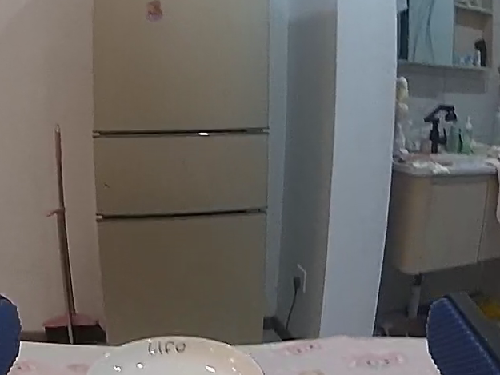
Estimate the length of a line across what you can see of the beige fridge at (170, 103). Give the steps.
Actual size ≈ 50.8 cm
Opposite edges: (94, 103), (268, 103)
Size in pixels = 268 - 94 = 174 px
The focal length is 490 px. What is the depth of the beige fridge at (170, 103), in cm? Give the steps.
Depth = focal length · actual size / size in pixels = 490 · 50.8 / 174 = 143.1 cm
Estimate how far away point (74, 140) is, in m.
1.649
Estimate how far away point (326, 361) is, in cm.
63.2
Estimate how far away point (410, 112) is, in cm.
211.7
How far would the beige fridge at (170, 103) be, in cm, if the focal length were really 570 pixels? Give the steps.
Depth = focal length · actual size / size in pixels = 570 · 50.8 / 174 = 166.4 cm
